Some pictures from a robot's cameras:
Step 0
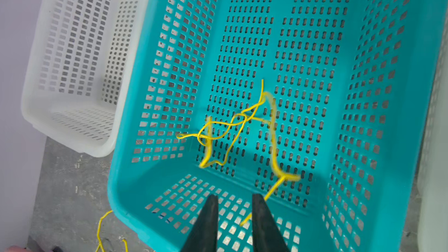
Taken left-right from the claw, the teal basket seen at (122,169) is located 12.9 centimetres left.
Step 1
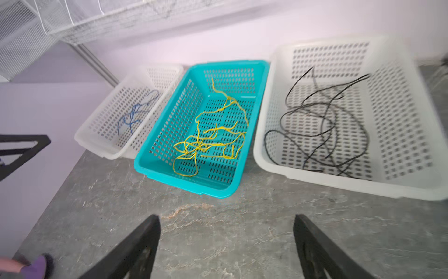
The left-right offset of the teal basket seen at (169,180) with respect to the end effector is 11.0 centimetres left.
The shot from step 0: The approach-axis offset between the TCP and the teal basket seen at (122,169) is 9.8 centimetres.
